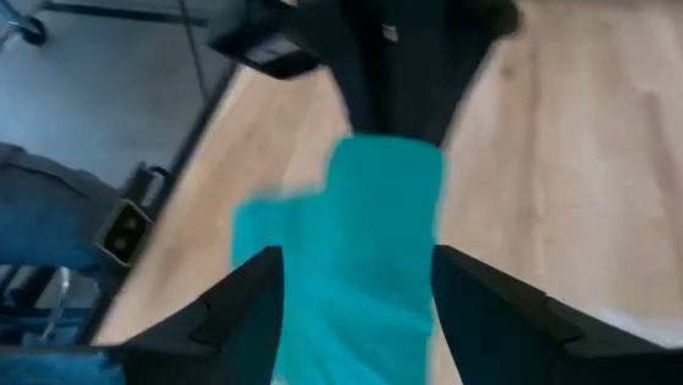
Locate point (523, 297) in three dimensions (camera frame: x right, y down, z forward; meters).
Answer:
(0.034, 0.020, 0.075)

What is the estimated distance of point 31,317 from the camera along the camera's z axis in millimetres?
925

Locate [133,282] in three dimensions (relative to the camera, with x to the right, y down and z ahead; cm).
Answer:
(-16.7, 7.2, 30.9)

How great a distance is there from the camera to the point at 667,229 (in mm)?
310

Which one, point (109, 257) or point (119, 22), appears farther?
point (119, 22)

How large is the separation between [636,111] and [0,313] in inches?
48.36

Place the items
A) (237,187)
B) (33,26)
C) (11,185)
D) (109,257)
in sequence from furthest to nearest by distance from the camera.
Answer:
(33,26)
(11,185)
(237,187)
(109,257)

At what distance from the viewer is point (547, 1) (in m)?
0.47

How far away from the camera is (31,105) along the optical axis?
155.7 cm

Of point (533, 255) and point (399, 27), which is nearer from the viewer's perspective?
point (399, 27)

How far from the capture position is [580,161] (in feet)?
1.14

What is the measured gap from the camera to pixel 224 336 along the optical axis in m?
0.06

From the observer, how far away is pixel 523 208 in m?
0.33

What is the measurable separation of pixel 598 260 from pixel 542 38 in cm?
25.6

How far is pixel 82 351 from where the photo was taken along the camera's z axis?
0.03m

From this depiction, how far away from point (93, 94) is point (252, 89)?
58.76 inches

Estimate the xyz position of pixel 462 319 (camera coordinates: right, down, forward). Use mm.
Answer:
(27, 28, 88)

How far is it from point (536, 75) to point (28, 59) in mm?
2129

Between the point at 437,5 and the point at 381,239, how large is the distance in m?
0.08

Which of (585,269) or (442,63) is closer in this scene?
(442,63)

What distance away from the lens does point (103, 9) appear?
1903 mm

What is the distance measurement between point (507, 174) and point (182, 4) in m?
1.96

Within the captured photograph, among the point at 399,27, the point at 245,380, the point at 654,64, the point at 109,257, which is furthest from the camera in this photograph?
the point at 654,64
